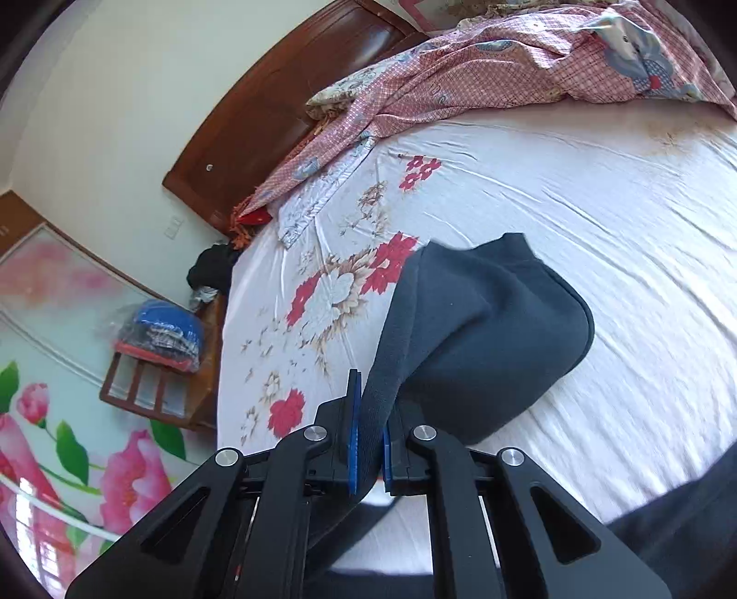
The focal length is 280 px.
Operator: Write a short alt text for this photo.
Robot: Gripper at a dark garment on a bed
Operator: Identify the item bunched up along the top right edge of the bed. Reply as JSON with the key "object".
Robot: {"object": "pink checked quilt"}
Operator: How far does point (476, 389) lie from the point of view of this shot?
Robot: I'd estimate 0.131 m.
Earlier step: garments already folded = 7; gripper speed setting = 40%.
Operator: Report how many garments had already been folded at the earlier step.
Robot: 7 garments
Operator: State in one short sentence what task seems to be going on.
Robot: The gripper seems to be handling a dark garment on the bed, perhaps to fold it.
